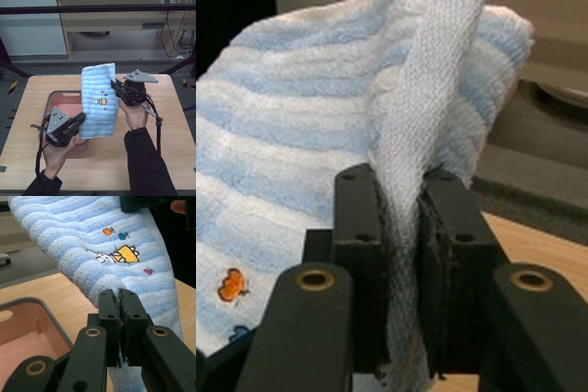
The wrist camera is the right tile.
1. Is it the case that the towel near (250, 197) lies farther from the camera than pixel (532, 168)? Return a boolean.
False
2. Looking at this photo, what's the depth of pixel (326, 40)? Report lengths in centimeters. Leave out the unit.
17.0
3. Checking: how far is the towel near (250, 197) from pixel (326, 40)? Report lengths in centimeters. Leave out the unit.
6.9
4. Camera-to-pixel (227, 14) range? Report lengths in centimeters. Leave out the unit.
146.0
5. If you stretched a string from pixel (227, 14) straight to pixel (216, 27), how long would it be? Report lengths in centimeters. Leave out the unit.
5.7
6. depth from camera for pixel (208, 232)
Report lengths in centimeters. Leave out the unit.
12.6
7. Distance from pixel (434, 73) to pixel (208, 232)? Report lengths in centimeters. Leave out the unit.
7.2
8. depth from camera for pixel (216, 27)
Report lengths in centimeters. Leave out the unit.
147.6
